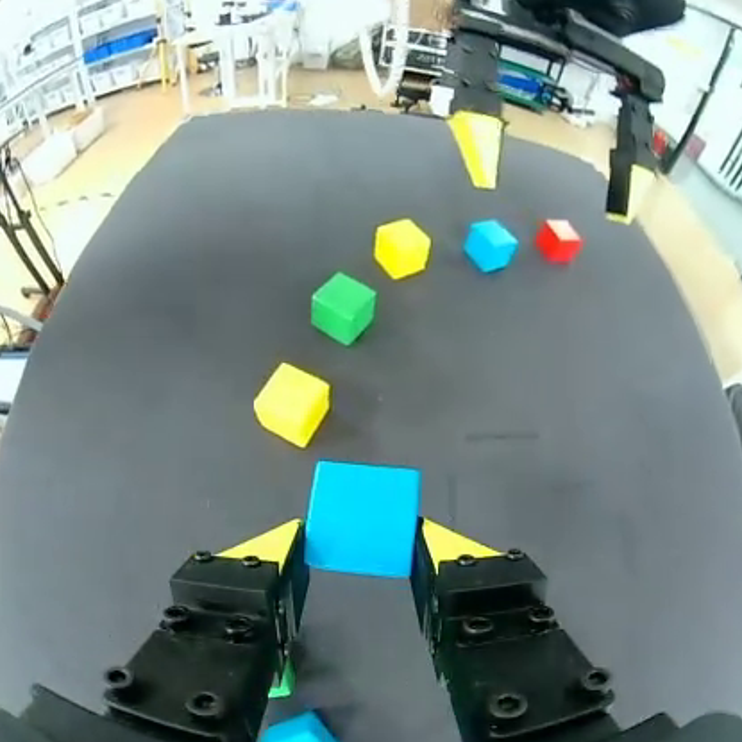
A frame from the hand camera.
Prompt: Teleop here, how wide is the blue cube so I can set the jaws?
Response: My estimate is 0.030 metres.

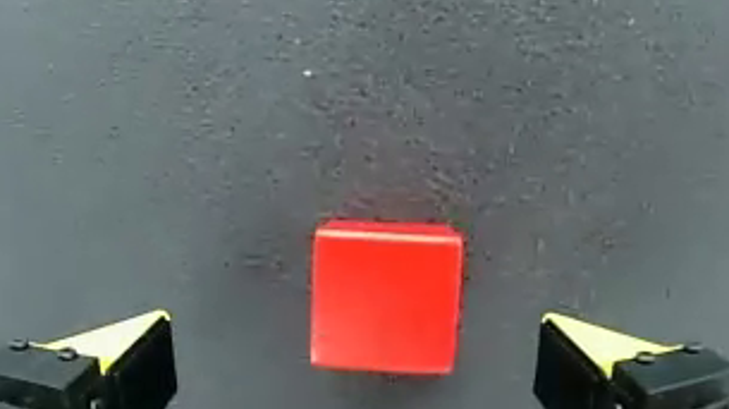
Prompt: Teleop here, how wide is the red cube so I can set the jaws?
Response: My estimate is 0.032 metres.

